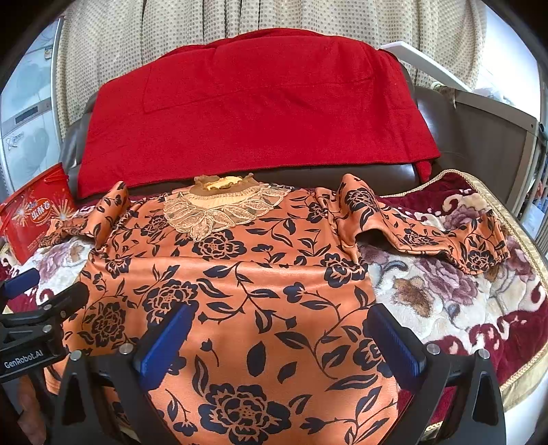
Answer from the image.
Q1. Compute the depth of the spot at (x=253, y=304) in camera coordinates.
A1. 233 mm

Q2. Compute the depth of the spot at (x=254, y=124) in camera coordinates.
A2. 519 mm

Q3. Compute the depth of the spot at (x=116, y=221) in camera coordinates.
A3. 377 mm

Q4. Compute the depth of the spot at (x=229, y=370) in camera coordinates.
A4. 178 mm

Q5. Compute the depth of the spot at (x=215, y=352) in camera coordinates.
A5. 189 mm

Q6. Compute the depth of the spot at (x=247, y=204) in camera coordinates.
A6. 414 mm

